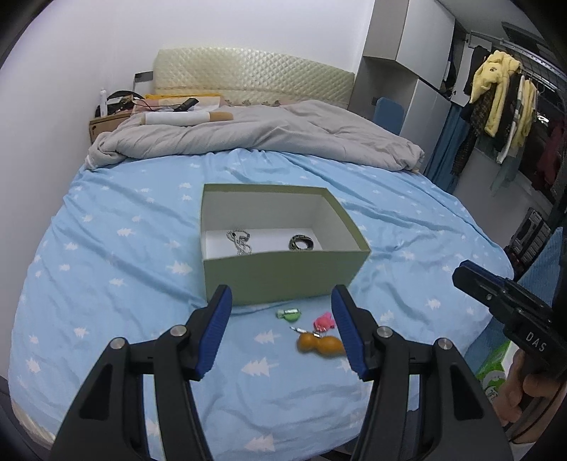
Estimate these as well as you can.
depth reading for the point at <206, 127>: 27 inches
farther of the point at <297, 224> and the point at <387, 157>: The point at <387, 157>
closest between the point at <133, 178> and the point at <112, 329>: The point at <112, 329>
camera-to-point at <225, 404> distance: 8 inches
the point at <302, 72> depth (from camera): 58 inches
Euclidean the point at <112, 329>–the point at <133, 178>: 18 inches
